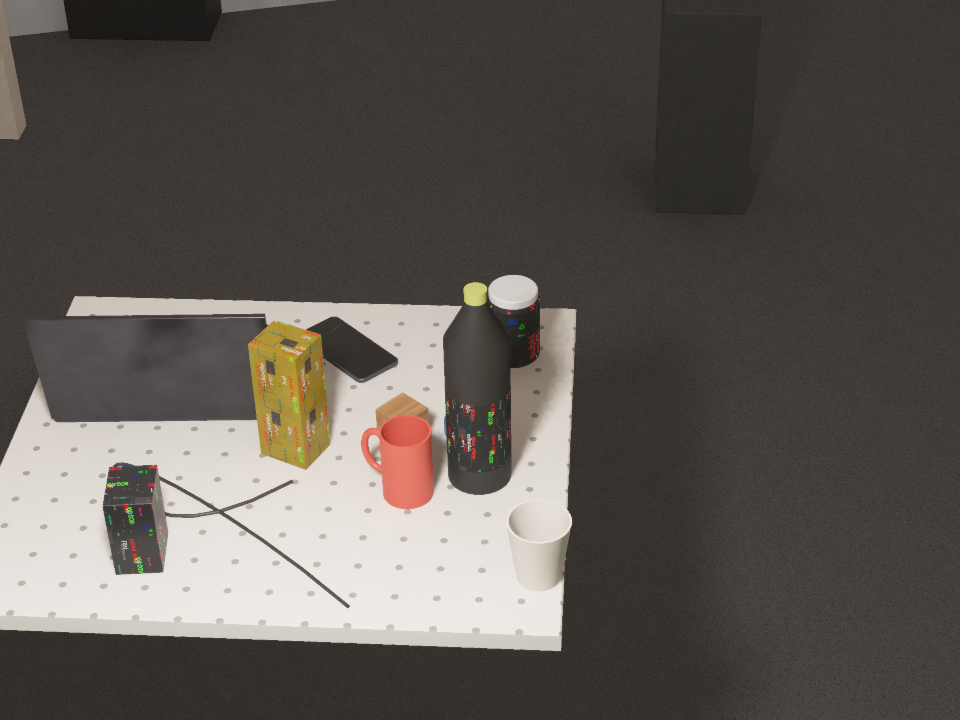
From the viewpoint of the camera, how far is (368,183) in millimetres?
4750

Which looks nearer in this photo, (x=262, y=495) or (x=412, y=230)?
(x=262, y=495)

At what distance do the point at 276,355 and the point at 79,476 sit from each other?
34.6 centimetres

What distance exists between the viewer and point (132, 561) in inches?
90.93

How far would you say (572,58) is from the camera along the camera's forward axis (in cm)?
529.8

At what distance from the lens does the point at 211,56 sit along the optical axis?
5.350 meters

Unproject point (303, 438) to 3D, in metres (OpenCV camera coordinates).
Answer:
(-0.242, 0.108, 2.450)

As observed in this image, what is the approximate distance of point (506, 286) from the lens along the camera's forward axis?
2620 millimetres

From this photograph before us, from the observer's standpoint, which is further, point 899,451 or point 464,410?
point 899,451

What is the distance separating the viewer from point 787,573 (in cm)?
353.7

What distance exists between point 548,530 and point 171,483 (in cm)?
53.9

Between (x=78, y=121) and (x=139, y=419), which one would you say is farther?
(x=78, y=121)

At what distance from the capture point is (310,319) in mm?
2772

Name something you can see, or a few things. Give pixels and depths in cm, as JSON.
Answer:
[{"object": "laptop", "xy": [146, 366], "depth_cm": 249.1}, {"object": "box", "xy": [290, 394], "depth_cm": 241.1}]

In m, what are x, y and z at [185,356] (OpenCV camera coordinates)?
(-0.408, -0.005, 2.476)

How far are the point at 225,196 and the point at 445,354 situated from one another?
2.502 meters

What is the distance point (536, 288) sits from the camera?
2614mm

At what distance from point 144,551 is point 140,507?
7.5 centimetres
